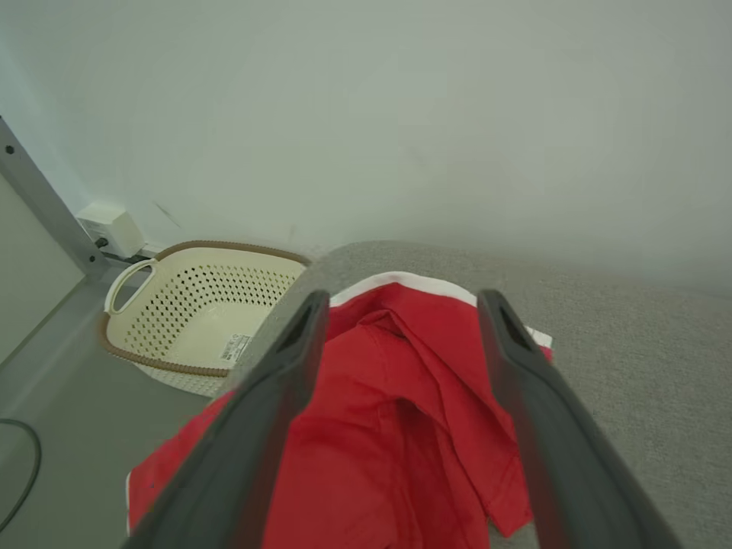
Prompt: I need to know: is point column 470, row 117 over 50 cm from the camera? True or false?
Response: false

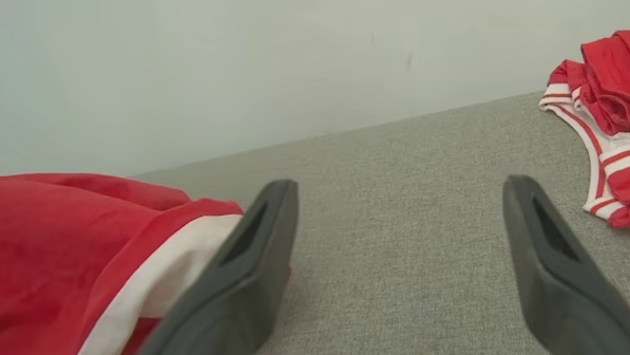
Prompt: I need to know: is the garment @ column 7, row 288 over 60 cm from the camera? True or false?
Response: false

